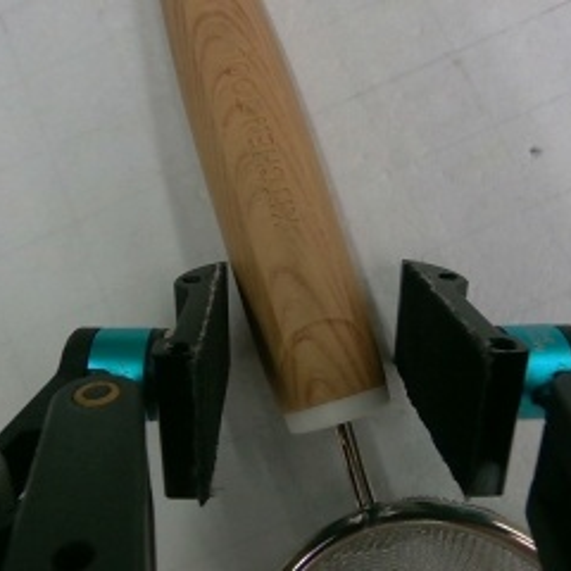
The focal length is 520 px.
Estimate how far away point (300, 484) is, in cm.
10.4
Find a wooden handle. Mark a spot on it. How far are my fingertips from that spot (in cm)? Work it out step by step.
Where the fingertips would meet: at (301, 315), depth ≈ 11.2 cm
Wooden handle: at (293, 272), depth ≈ 9.1 cm
Ahead = object depth − fingertip depth = 9.1 − 11.2 = -2.1 cm
Right of the fingertips ≈ -0.3 cm
Down from the fingertips ≈ -0.9 cm
Distance = √(ahead² + right² + down²) = √((-2.1)² + (-0.3)² + (-0.9)²) = 2.3 cm
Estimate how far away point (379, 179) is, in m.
0.111
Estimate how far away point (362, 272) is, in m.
0.108
